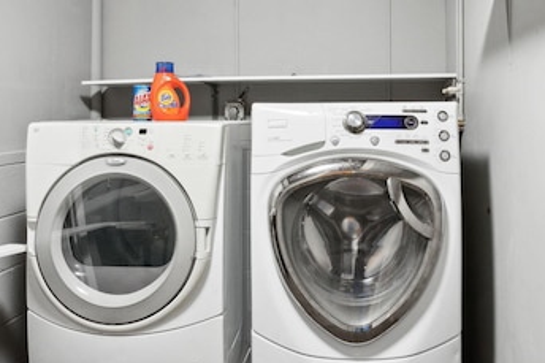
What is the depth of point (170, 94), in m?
2.01
